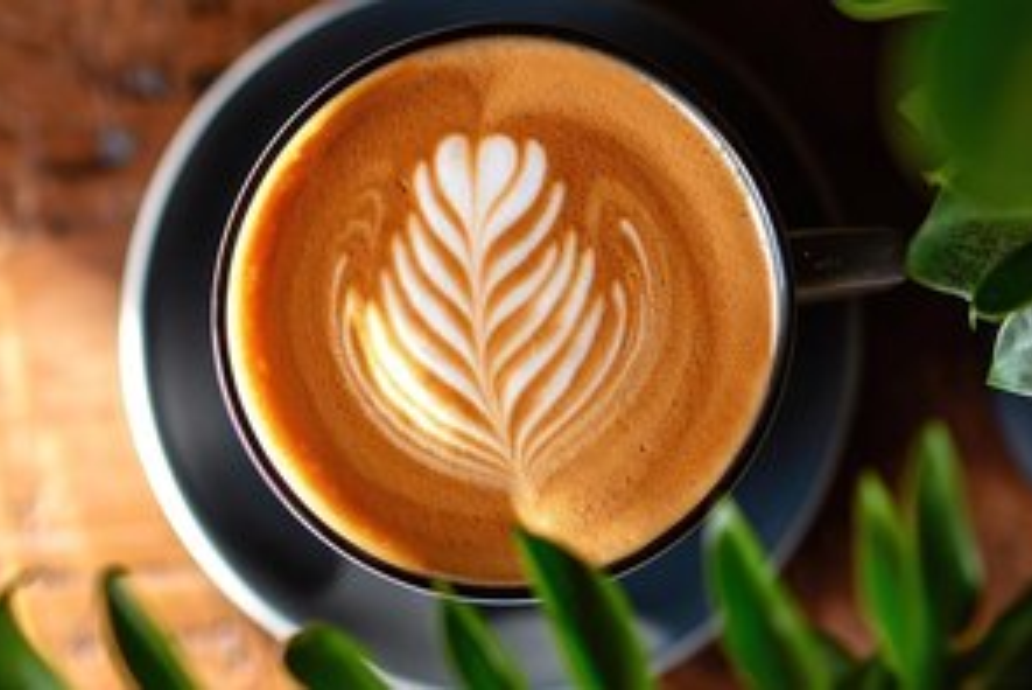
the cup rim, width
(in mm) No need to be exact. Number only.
101
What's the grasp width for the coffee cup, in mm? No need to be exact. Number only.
101
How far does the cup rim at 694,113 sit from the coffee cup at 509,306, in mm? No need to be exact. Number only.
47
